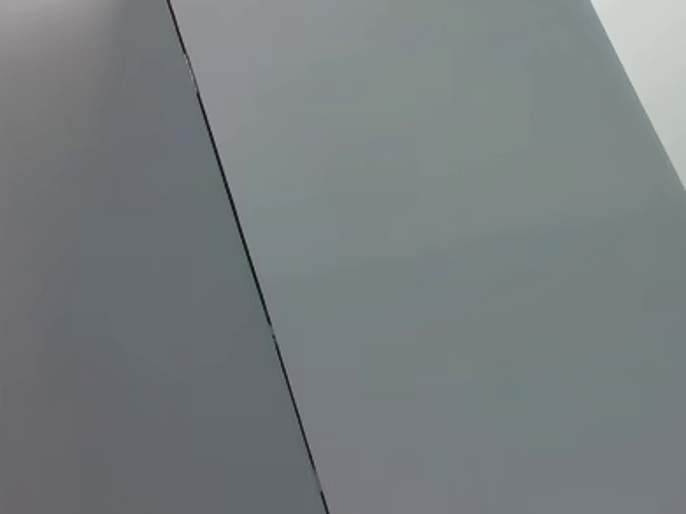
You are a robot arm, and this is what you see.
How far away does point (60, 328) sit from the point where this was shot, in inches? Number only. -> 29.9
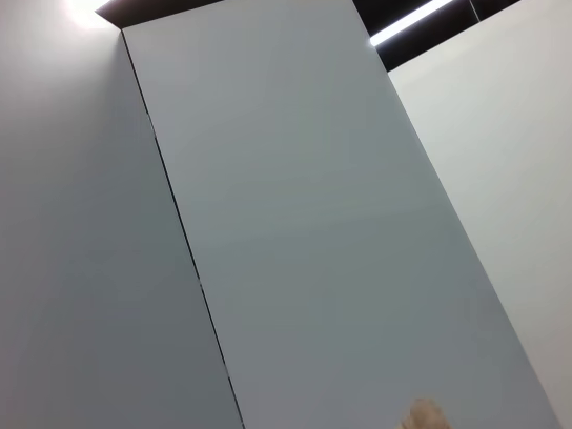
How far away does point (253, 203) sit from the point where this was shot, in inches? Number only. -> 41.0
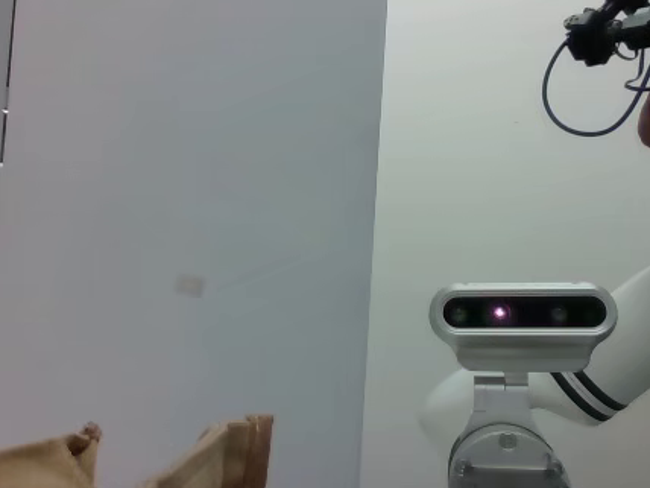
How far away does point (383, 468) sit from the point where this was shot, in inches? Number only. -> 88.1
